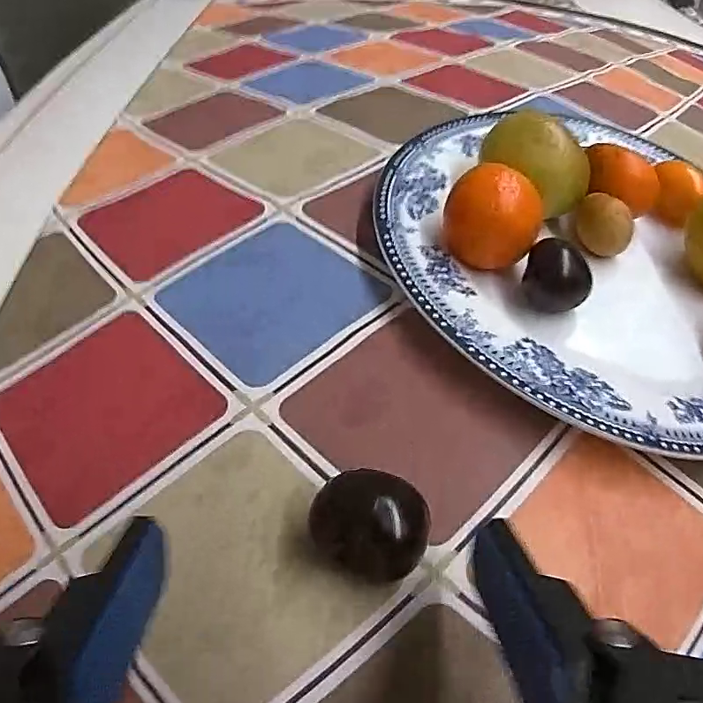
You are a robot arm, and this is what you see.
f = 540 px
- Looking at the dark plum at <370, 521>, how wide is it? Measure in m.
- 0.030 m
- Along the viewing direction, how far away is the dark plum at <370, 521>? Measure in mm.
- 124 mm
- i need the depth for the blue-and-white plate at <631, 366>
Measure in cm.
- 17.0 cm
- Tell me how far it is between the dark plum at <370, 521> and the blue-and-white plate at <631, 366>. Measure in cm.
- 11.6 cm
